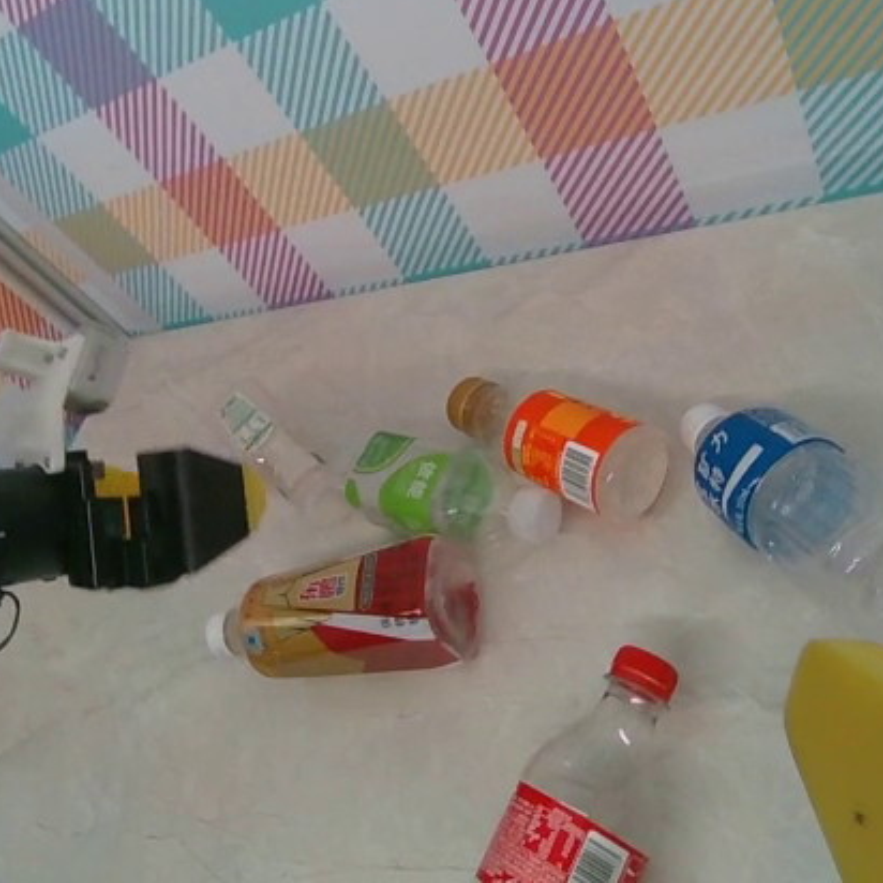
Prompt: Looking through the back of a transparency of this image, is the blue-labelled bottle located at (779, 481) on the left or right of the red cap located at (635, 667)?
Response: Left

Prompt: Would denying that the white cap located at (536, 509) is to the left of the blue-labelled bottle located at (779, 481) be a mistake?
Response: Yes

Prompt: Starting a slow upward pan at the bottom of the picture, which would a viewer see before the other: the white cap located at (536, 509) or the red cap located at (635, 667)?
Response: The red cap

